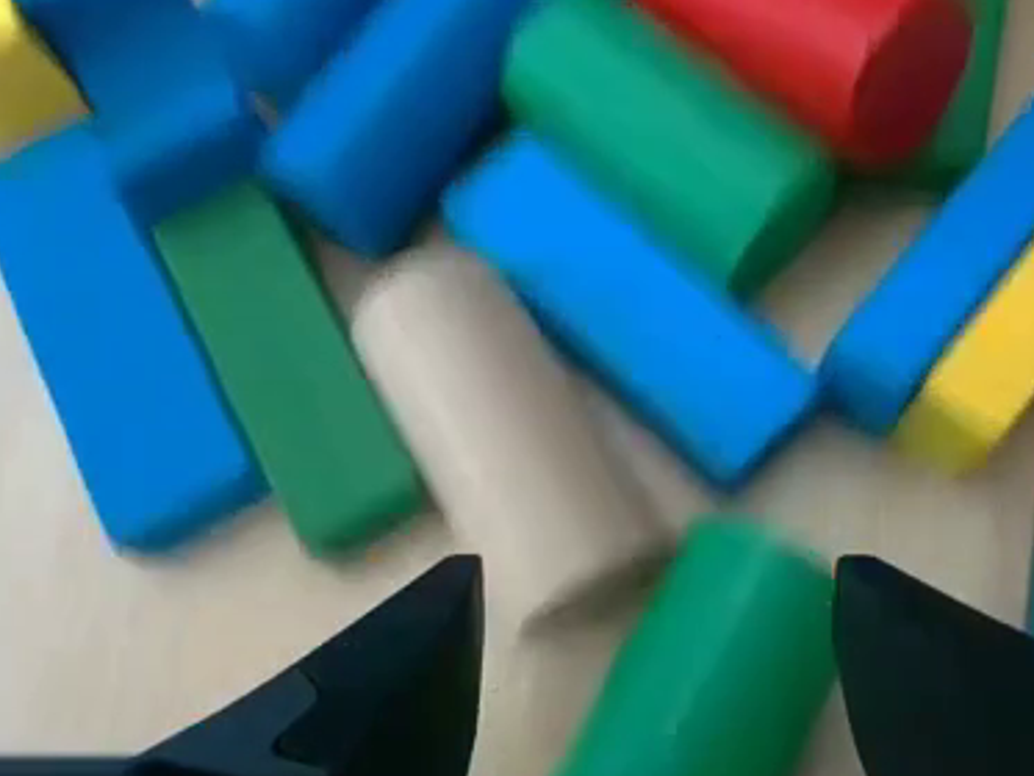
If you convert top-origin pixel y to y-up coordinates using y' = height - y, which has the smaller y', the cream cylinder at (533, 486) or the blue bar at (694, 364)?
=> The cream cylinder.
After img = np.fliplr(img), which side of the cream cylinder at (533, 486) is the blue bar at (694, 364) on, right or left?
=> Left.
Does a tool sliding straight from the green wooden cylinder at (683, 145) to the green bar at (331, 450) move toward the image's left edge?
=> Yes.
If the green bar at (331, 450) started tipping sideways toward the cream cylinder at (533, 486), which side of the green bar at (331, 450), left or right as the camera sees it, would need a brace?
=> Right.
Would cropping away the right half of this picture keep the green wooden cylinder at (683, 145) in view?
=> No.
